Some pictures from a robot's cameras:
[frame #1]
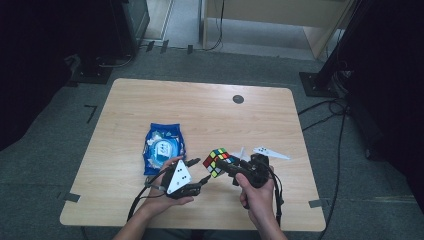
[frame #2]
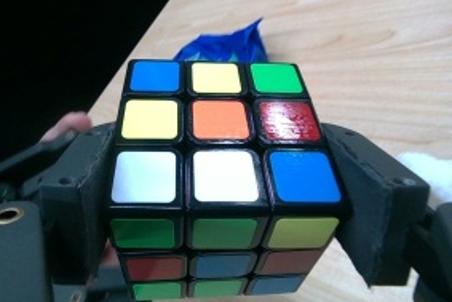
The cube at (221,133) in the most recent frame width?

approximately 5.6 cm

